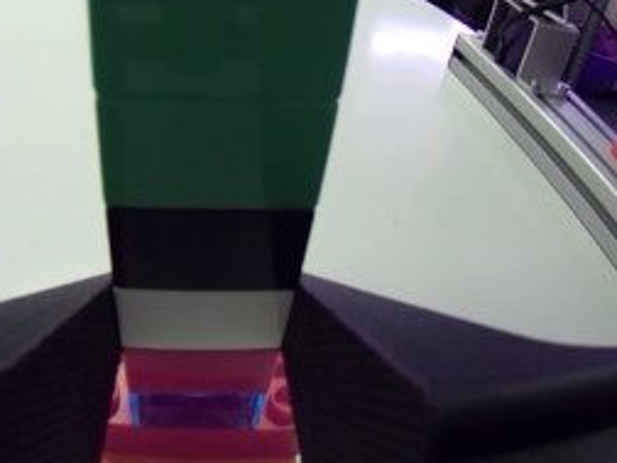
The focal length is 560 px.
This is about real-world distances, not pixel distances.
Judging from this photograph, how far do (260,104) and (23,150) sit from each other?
28.9 centimetres

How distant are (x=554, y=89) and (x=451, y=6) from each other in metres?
1.666

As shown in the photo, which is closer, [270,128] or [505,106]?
[270,128]

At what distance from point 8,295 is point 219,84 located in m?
0.212

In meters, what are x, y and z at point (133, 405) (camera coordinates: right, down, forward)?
(-0.039, 0.042, 0.123)

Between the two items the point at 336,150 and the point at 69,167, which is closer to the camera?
the point at 69,167

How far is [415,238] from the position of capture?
1.087 ft

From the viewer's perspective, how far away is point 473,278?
31.8 cm

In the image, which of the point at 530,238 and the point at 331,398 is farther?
the point at 530,238

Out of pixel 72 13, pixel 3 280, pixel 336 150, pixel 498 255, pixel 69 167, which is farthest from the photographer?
pixel 72 13

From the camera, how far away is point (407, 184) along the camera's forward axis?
37.2 cm

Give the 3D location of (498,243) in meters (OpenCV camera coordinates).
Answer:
(0.123, 0.011, 0.346)

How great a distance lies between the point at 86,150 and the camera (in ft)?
1.046

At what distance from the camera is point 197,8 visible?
2.35 inches

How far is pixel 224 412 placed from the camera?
0.417 feet

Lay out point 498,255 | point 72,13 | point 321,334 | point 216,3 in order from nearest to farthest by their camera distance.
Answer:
point 216,3
point 321,334
point 498,255
point 72,13

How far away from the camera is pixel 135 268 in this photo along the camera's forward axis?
0.281ft

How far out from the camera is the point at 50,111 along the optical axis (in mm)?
339

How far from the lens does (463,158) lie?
0.417 meters

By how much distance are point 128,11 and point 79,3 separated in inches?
19.90

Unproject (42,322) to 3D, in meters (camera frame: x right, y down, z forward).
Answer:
(-0.033, 0.013, 0.064)

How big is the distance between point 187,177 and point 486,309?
259mm

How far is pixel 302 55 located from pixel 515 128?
431 mm
